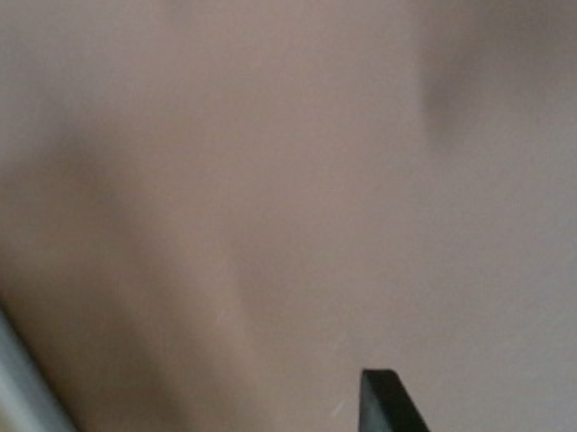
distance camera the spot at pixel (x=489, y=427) 24.4 cm.
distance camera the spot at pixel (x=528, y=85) 17.7 cm.
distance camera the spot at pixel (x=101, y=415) 39.6 cm.
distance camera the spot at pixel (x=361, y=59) 19.6 cm.
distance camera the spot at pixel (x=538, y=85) 17.6 cm.
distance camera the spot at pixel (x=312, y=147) 22.1 cm.
